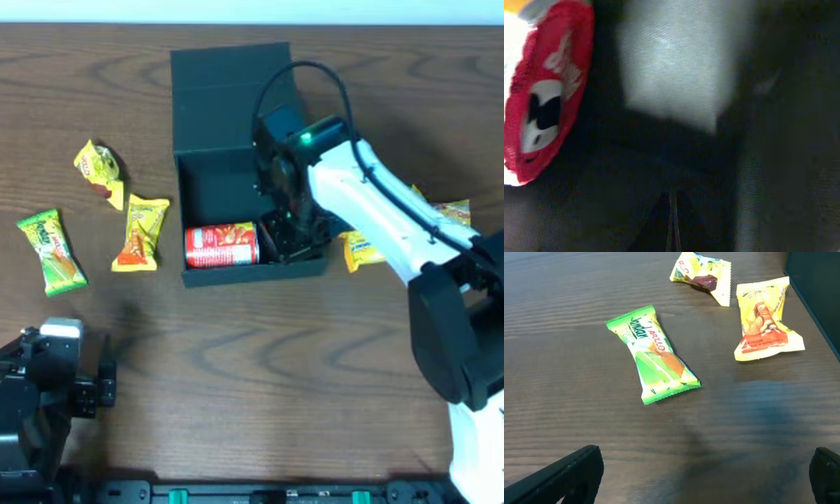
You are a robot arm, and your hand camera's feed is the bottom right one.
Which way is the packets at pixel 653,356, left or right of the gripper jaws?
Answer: left
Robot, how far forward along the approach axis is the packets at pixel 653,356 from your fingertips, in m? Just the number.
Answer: 0.139
